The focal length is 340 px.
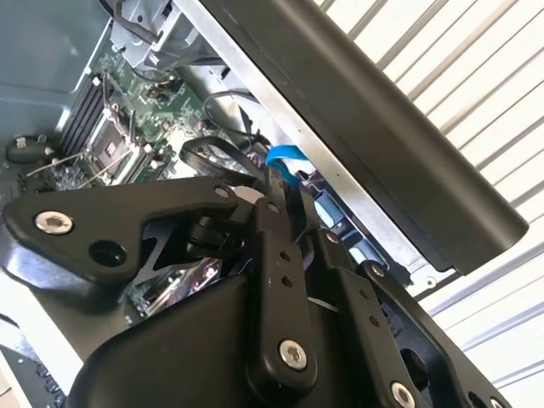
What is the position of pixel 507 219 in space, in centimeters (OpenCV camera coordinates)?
(9.4, 0.7, 13.3)

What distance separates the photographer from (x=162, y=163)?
395mm

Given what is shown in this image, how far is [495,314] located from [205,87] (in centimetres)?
36.4

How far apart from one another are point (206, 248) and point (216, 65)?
19.1 centimetres

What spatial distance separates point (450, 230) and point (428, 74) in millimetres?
202

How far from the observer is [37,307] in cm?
6.3

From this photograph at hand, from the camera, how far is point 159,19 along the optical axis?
0.897ft

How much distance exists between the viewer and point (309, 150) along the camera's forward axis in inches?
6.29

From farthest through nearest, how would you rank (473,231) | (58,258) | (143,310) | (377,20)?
1. (143,310)
2. (377,20)
3. (473,231)
4. (58,258)

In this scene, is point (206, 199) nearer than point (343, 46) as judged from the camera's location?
Yes

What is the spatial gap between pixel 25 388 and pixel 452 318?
43.4 cm

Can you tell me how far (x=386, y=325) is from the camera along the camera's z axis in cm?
8.5

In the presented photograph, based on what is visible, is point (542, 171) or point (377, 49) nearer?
point (542, 171)

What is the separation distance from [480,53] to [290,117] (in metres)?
0.207

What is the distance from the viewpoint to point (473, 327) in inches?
11.93

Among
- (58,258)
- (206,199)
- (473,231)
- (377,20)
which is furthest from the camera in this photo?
(377,20)

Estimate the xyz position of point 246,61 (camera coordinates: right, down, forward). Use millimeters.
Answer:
(-12, -71, 168)

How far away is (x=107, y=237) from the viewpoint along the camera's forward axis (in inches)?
2.81

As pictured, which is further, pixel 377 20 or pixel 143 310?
pixel 143 310

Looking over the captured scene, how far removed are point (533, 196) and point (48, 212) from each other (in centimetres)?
32.5

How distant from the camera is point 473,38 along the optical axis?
0.880 feet

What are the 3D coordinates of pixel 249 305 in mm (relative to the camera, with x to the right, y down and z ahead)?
(-5, 24, 79)

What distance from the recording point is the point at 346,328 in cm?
8.3
